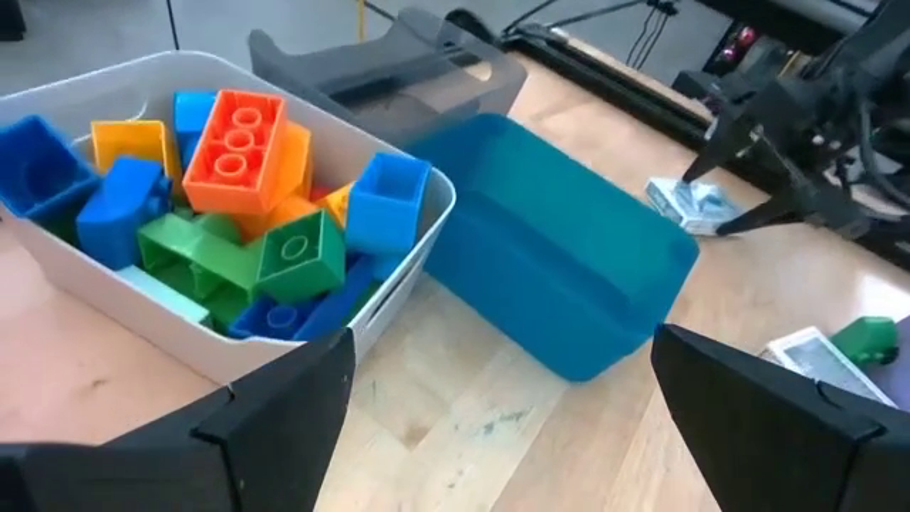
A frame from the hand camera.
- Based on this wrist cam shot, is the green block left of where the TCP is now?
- No.
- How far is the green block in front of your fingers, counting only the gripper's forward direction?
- 20.3 centimeters.
